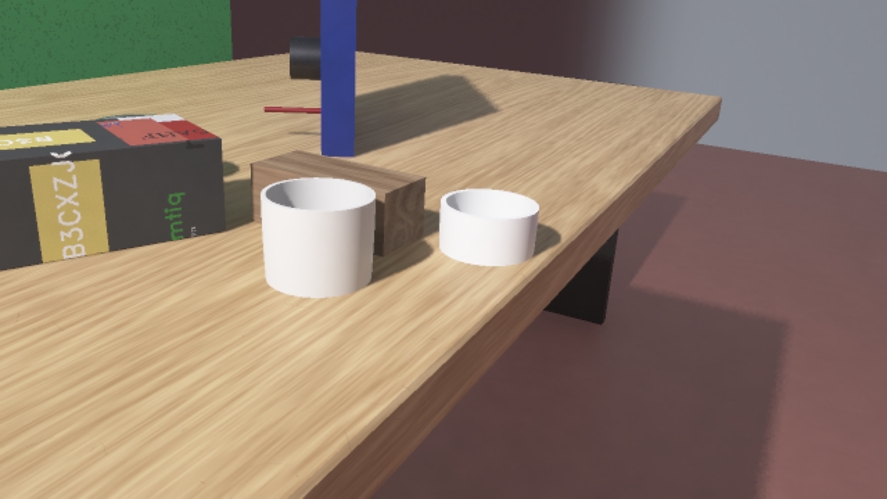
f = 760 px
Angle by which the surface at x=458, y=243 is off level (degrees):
89 degrees
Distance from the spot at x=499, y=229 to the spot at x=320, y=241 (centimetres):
9 cm
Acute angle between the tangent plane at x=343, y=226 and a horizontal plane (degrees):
89 degrees
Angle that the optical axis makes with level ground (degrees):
21 degrees
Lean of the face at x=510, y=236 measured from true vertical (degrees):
1 degree
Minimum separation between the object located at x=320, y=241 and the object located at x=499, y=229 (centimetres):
4 cm
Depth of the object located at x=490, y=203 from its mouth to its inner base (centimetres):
2 cm
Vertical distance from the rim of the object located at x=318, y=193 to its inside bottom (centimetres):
3 cm
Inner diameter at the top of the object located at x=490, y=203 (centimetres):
5 cm
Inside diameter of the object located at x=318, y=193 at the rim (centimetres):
5 cm
